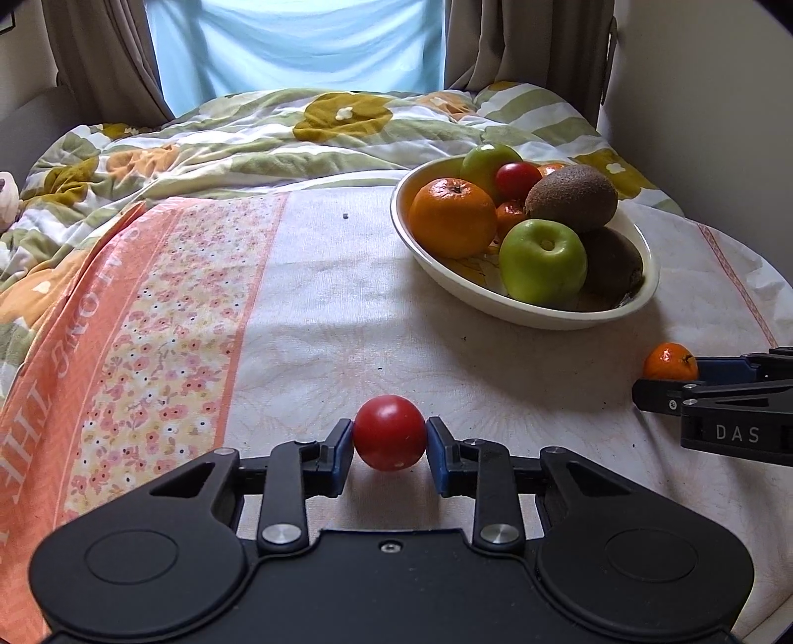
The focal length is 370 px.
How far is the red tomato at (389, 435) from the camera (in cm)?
14.9
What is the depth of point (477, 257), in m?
0.24
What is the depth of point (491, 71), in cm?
92.9
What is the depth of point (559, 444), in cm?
17.0
